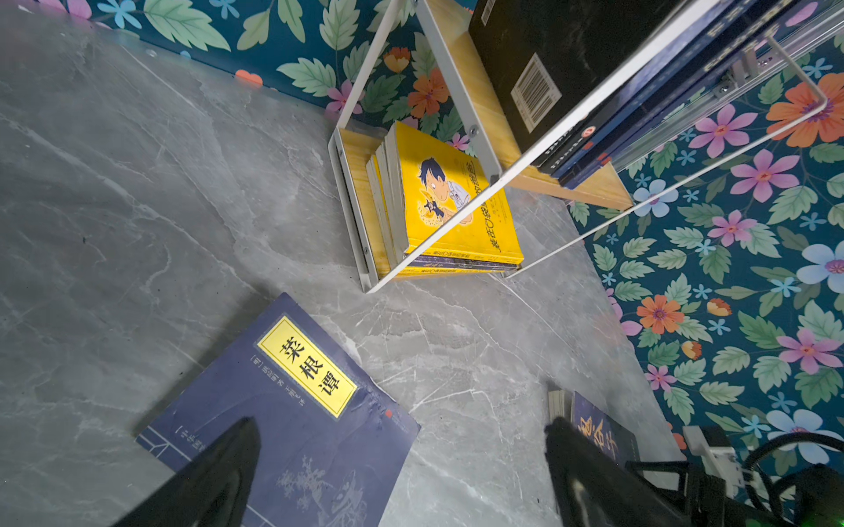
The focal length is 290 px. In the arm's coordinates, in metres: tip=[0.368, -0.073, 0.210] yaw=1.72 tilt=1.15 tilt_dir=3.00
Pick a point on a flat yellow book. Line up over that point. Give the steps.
Flat yellow book: at (447, 201)
Where the gripper would land: (267, 466)
Offset right in the image: about 0.129 m
Offset up in the image: about 0.259 m
Image right, in the arm's axes = (cos(yaw), sin(yaw)) = (cos(1.72), sin(1.72)) = (-0.149, 0.989)
Image up, in the arm's axes = (-sin(yaw), cos(yaw)) = (-0.989, -0.149)
Move = offset right * image right + offset up * image up = 0.129 * (-0.149, 0.989) + 0.259 * (-0.989, -0.149) = (-0.275, 0.089) m
New position = tip + move = (0.368, -0.073) + (-0.275, 0.089) = (0.093, 0.016) m
Length of the move = sqrt((-0.275)^2 + 0.089^2) = 0.289 m
Lined up before moving (within 0.02 m)? 0.289 >= 0.02, so no
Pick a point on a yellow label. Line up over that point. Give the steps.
Yellow label: at (308, 366)
Where the gripper would land: (267, 466)
Offset right in the image: about 0.012 m
Offset up in the image: about 0.069 m
Image right, in the arm's axes = (cos(yaw), sin(yaw)) = (cos(1.72), sin(1.72)) = (-0.149, 0.989)
Image up, in the arm's axes = (-sin(yaw), cos(yaw)) = (-0.989, -0.149)
Move = offset right * image right + offset up * image up = 0.012 * (-0.149, 0.989) + 0.069 * (-0.989, -0.149) = (-0.070, 0.002) m
New position = tip + move = (0.368, -0.073) + (-0.070, 0.002) = (0.298, -0.071) m
Length of the move = sqrt((-0.070)^2 + 0.002^2) = 0.070 m
Lined up before moving (within 0.02 m)? 0.070 >= 0.02, so no
